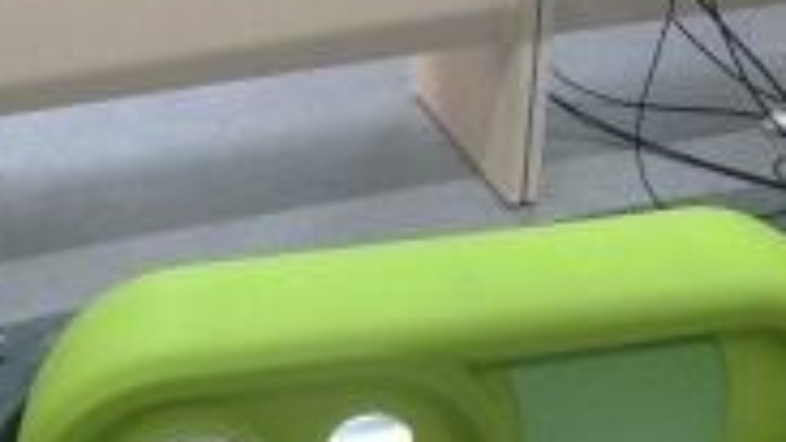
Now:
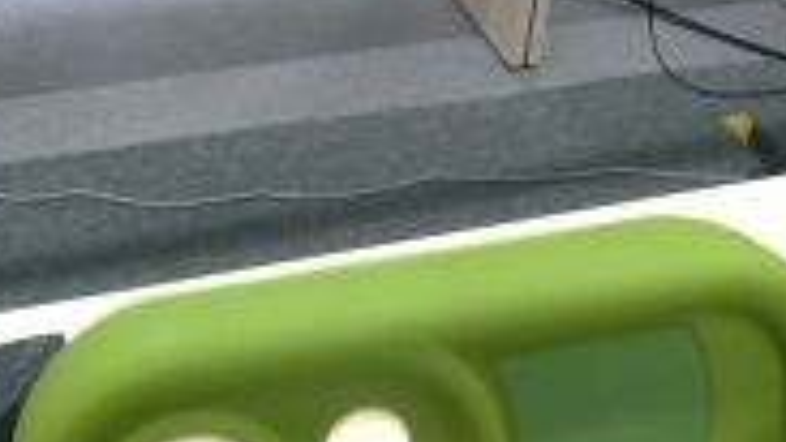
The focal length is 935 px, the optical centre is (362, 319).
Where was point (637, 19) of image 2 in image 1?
[627, 153]
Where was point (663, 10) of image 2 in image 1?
[651, 144]
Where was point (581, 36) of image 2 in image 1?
[575, 172]
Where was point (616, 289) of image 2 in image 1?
moved
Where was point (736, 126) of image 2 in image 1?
hidden
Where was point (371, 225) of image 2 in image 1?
hidden
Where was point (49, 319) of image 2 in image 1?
out of view
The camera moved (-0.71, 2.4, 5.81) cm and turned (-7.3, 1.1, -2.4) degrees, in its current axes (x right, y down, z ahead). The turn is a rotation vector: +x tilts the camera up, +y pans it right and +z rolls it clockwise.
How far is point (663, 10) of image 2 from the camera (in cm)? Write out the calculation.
In image 1: (651, 144)
Lens distortion: small
Corrected for the turn = (651, 144) rotated by (7.3, -1.1, 2.4) degrees = (650, 31)
Shift in y = 31 - 10 = 21 px
Pixels from centre = 31 - 319 = -288 px
Depth = (focal length * move down - pixels from centre * move ahead) / shift = (935 * 2.4 - (-288) * 5.81) / 21 = (2244 - (-1673.28)) / 21 = 3917.28 / 21 = 186.5 cm
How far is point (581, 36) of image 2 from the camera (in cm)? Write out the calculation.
In image 1: (575, 172)
Lens distortion: small
Corrected for the turn = (575, 172) rotated by (7.3, -1.1, 2.4) degrees = (571, 57)
Shift in y = 57 - 36 = 21 px
Pixels from centre = 57 - 319 = -262 px
Depth = (focal length * move down - pixels from centre * move ahead) / shift = (935 * 2.4 - (-262) * 5.81) / 21 = (2244 - (-1522.22)) / 21 = 3766.22 / 21 = 179.3 cm
